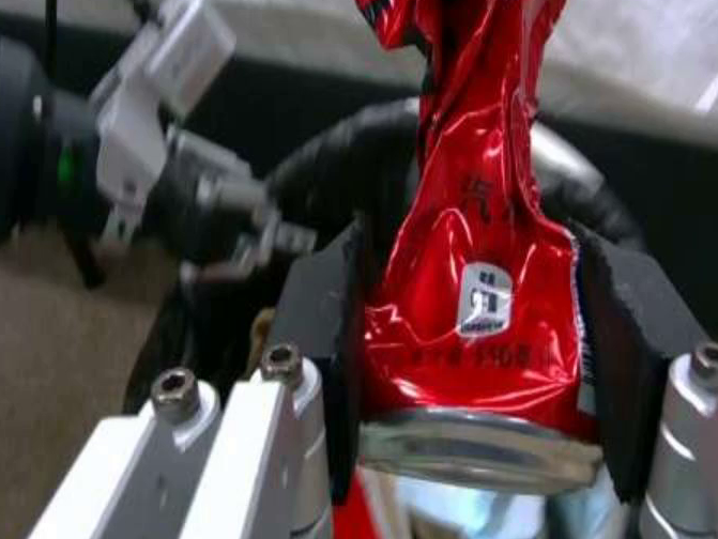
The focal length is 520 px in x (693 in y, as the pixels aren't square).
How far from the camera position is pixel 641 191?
0.427 metres

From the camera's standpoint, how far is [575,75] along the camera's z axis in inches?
14.81

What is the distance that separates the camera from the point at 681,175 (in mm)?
408

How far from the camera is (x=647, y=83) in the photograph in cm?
33.7

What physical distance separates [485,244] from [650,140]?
1.183 feet

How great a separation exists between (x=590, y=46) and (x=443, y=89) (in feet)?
0.940

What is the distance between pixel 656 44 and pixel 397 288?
304mm

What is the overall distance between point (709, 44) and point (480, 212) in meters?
0.297

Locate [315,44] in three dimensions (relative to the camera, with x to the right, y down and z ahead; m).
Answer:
(-0.036, -0.142, 0.442)

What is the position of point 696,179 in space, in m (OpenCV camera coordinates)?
(0.280, -0.056, 0.404)

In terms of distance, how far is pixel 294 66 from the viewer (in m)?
0.459

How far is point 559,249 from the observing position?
0.114 metres

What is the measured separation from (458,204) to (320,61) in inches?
14.19

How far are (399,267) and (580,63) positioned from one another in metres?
0.309

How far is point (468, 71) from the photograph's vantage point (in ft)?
0.383

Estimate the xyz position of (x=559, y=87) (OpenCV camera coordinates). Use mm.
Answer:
(158, -108, 396)

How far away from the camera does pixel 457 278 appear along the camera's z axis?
0.369ft

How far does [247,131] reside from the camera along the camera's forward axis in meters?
0.505
